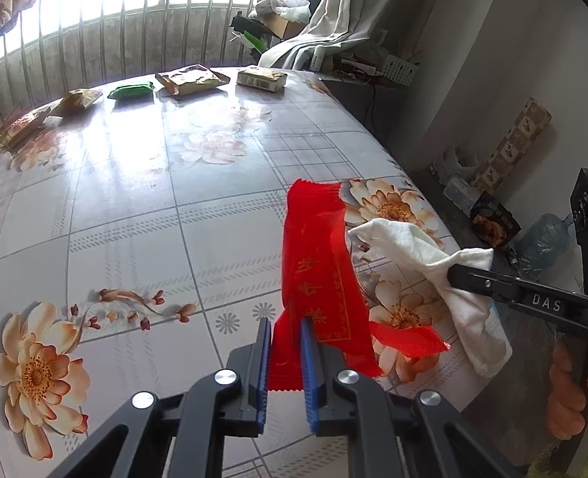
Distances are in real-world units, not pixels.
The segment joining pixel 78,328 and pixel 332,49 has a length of 1.01 m.
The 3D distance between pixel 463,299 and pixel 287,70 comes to 0.53 m.
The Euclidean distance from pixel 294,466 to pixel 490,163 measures 1.56 m.
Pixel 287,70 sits 0.49 m from the camera.
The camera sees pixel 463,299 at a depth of 0.17 m.
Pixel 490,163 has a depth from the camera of 1.11 m.
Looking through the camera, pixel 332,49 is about 0.76 m away.
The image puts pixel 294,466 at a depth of 0.11 m.
